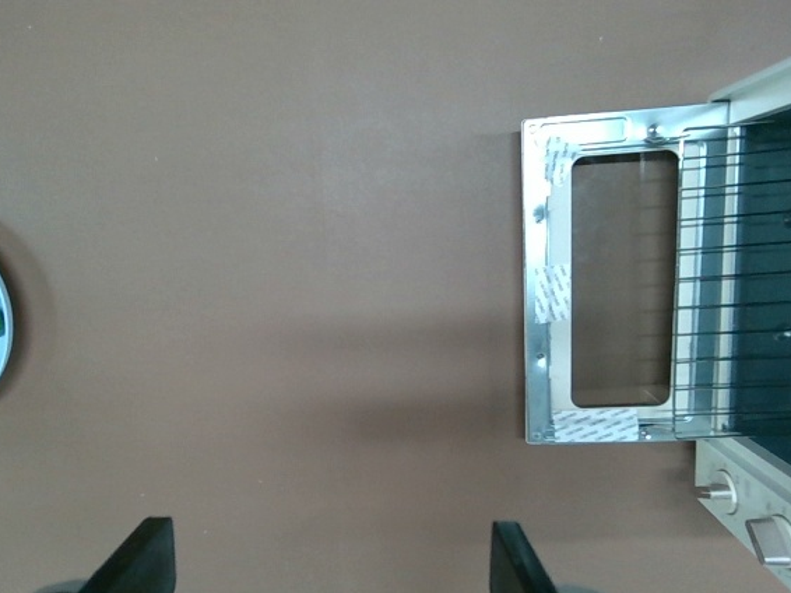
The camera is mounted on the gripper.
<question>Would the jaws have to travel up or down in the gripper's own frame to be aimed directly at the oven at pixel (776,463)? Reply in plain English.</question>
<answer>In gripper coordinates, pointing straight at the oven at pixel (776,463) requires the gripper to move down.</answer>
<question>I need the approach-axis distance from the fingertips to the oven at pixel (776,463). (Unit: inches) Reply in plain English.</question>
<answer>Moving straight along its axis, the tool tip reaches the level of the oven at pixel (776,463) after 9.1 inches.</answer>
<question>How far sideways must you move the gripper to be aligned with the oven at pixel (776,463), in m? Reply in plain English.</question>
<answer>Measured left/right from the fingertips, the oven at pixel (776,463) sits 0.303 meters right.</answer>
